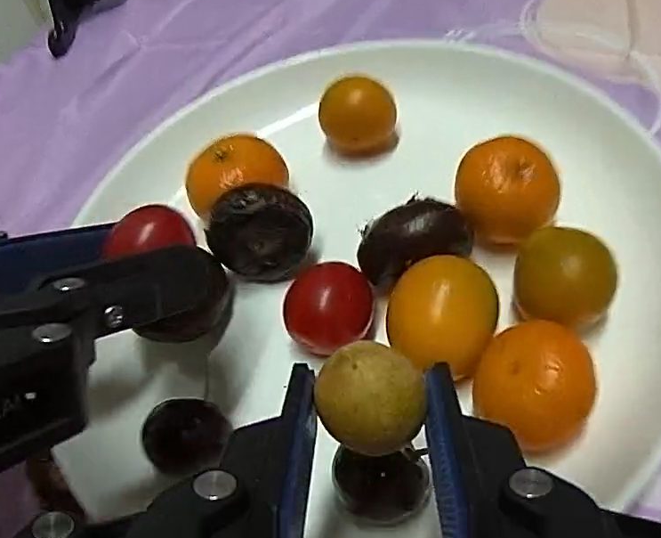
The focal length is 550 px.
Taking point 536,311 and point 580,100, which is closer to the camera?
point 536,311

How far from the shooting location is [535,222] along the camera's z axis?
18.6 cm

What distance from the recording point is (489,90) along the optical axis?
24.4cm

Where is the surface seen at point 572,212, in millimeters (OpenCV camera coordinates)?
(97, -22, 205)

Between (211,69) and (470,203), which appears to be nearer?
(470,203)

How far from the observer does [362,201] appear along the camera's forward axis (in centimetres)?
24.0

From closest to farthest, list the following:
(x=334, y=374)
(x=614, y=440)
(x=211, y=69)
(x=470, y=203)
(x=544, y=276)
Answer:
(x=334, y=374)
(x=614, y=440)
(x=544, y=276)
(x=470, y=203)
(x=211, y=69)

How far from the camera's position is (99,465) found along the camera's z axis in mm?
168

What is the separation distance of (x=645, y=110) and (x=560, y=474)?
0.199m

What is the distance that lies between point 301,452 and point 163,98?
0.311 m

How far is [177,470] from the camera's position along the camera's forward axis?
0.163 meters

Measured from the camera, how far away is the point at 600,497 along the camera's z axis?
0.123 metres

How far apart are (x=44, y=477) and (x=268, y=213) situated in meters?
0.135

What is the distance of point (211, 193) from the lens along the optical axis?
8.81 inches

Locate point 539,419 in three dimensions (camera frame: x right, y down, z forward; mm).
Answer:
(58, 43, 142)

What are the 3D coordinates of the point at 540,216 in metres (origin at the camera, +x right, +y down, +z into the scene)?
(0.075, -0.019, 0.185)

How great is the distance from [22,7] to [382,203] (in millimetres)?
1466

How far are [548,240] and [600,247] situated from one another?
1.8 centimetres

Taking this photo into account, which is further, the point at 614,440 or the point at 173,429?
the point at 173,429

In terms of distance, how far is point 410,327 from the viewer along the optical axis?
0.548 feet

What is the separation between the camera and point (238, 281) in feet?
0.748

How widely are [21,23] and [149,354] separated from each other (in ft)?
4.747

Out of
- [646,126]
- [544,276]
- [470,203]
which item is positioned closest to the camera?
[544,276]
